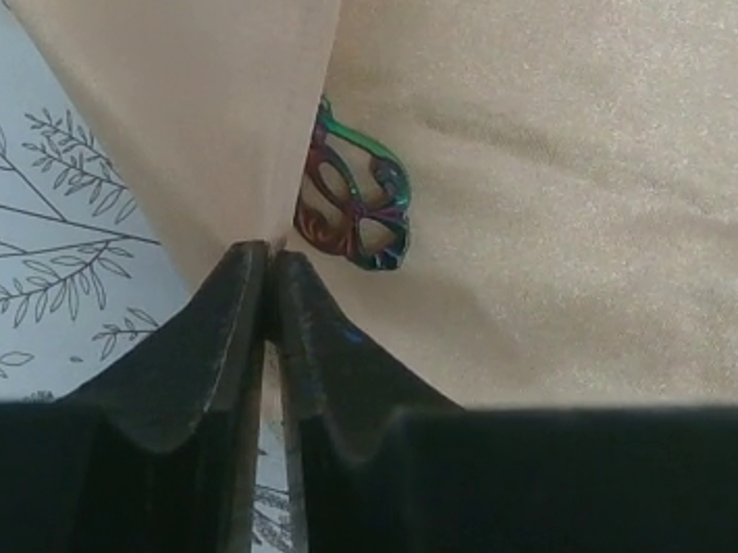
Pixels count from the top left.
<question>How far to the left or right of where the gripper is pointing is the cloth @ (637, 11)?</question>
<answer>Right: 0.068 m.</answer>
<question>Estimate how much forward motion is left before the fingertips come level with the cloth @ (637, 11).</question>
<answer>0.037 m.</answer>
